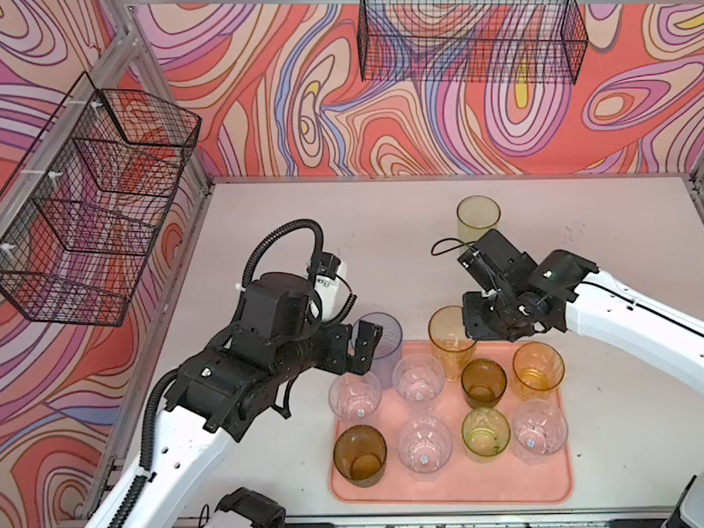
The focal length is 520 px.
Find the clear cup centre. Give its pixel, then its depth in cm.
(539, 428), 85.4 cm
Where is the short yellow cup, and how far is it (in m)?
(537, 369), 0.921 m
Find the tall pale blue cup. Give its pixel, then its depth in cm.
(383, 367), 84.9 cm
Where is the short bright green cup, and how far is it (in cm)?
(486, 432), 85.1 cm
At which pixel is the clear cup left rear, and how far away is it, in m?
(355, 399), 0.884 m
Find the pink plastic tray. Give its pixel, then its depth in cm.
(433, 439), 83.1 cm
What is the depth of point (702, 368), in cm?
47.5
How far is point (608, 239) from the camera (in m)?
1.121
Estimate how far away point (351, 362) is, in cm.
66.5
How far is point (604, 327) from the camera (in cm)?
54.0
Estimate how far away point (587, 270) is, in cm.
57.7
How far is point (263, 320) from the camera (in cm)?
53.5
